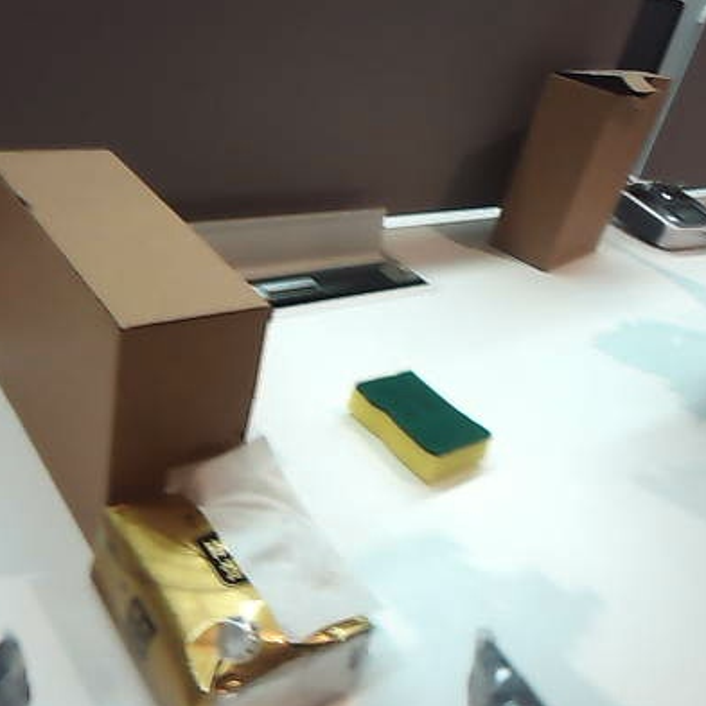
What's the along-axis gap between the gripper tips and the tissue pack?
Answer: 21.8 cm.
how far sideways is the tissue pack from the tool tip
Answer: 4.4 cm to the left.
